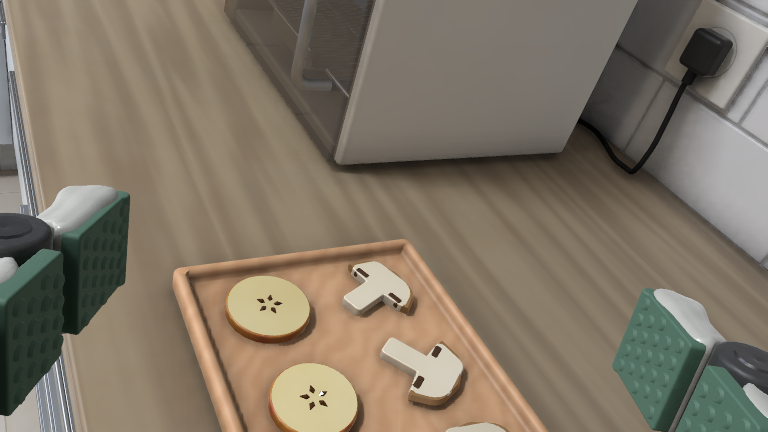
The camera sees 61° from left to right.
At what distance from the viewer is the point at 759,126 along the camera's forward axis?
63.1 cm

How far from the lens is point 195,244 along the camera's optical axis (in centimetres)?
45.5

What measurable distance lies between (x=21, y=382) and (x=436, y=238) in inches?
17.50

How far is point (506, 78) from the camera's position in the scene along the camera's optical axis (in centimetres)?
60.0

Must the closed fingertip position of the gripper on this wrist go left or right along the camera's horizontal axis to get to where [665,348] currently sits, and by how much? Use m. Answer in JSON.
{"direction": "right", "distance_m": 0.059}

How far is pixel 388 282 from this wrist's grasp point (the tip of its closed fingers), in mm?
307

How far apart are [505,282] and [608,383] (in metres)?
0.11

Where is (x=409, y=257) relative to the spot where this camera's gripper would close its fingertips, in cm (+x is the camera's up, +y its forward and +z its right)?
(-1.6, 34.0, 1.9)

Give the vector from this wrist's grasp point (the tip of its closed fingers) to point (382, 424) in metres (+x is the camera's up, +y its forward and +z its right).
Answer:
(-0.103, 0.219, -0.001)

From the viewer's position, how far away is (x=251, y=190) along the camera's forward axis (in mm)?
521

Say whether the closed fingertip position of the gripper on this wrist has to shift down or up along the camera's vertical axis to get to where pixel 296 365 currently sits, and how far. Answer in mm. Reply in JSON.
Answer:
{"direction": "down", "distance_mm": 71}

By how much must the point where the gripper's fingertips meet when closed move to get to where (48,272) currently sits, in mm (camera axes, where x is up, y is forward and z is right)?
(6, -41, -56)

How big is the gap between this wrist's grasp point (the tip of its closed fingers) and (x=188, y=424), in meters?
0.24

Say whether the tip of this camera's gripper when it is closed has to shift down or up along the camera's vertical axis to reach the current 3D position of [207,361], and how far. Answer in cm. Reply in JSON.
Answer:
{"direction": "down", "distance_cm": 6.6}

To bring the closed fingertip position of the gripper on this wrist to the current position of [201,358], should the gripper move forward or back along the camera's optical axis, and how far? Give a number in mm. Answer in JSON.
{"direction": "forward", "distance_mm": 218}

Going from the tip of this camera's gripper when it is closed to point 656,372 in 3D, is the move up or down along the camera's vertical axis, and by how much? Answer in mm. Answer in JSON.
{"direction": "down", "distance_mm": 18}

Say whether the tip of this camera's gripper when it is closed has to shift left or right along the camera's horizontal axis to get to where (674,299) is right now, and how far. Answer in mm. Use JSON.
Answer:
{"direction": "right", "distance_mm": 64}

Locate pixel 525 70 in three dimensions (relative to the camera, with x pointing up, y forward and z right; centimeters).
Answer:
(13.6, 60.5, 13.3)

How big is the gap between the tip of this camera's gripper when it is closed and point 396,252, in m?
0.34

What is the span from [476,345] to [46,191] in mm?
319
